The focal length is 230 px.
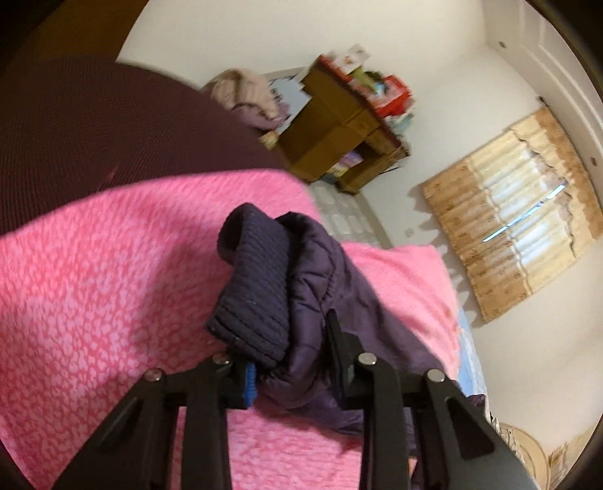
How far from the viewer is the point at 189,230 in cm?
13.9

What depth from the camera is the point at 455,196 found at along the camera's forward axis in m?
1.610

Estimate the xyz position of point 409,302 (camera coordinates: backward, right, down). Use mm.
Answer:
(-367, 205, 83)

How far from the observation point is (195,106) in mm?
223

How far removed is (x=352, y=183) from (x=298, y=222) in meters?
1.980

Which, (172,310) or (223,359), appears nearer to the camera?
(223,359)

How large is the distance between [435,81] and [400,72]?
559 millimetres

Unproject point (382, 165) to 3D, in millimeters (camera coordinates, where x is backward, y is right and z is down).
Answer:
(-1813, 776, -795)

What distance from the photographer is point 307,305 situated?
9.6 cm

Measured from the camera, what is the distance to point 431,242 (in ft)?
6.156

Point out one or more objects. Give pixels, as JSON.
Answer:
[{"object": "pink blanket", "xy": [94, 302]}]

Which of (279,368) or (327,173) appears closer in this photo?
(279,368)

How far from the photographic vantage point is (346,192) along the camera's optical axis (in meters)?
2.100

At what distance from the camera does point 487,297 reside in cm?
154.0

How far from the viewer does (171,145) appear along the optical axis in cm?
17.2

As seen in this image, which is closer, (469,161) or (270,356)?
(270,356)

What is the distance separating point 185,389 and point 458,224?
2186 mm

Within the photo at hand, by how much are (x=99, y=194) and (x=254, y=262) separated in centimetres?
11.8
